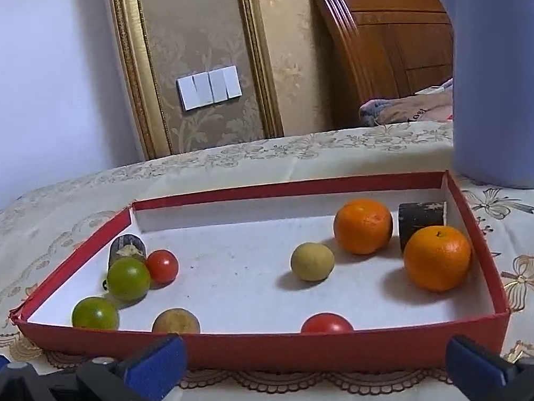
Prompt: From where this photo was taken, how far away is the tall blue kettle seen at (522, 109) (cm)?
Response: around 32.6 cm

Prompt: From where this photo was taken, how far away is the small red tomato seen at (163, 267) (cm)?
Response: around 28.6 cm

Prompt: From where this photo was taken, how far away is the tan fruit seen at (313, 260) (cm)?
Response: around 25.5 cm

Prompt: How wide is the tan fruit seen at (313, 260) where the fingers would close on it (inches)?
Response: around 1.1 in

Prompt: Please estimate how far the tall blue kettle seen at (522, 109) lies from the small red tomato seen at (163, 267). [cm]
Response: around 34.8 cm

